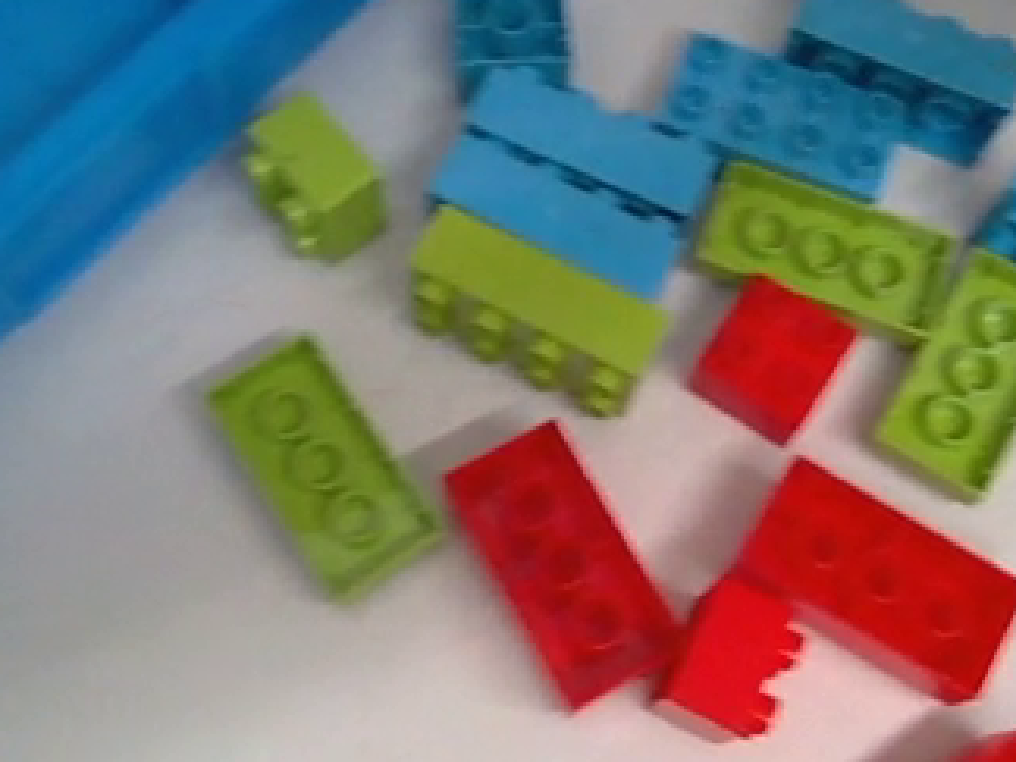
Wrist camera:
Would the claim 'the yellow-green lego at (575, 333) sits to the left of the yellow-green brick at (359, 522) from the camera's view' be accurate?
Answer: no
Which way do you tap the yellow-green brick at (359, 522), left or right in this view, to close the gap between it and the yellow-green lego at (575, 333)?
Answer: right
